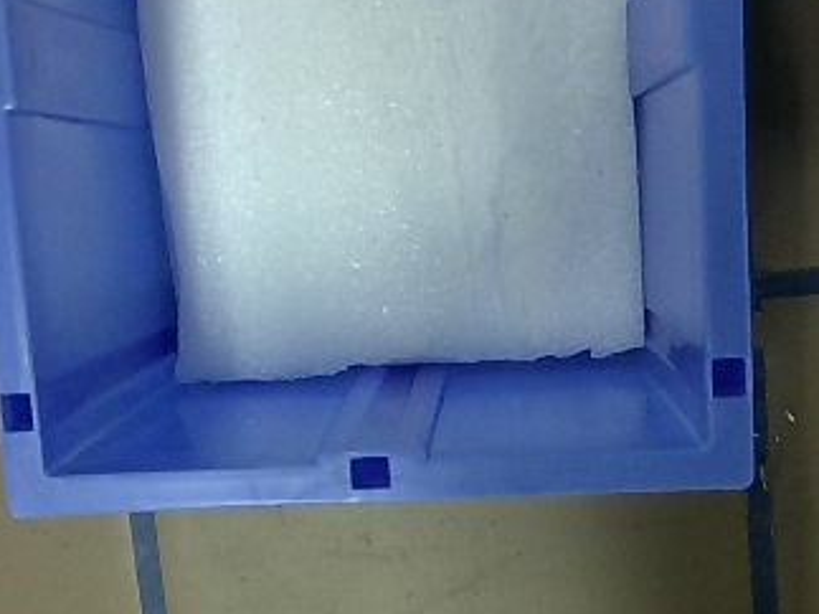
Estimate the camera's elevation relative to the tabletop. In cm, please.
44.3
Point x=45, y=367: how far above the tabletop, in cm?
12.9
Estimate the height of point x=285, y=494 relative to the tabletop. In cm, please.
13.6
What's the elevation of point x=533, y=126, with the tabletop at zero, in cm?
3.3
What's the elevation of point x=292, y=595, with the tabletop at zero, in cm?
0.0
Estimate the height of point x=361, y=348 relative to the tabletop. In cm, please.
3.4
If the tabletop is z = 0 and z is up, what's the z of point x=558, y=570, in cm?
0.0
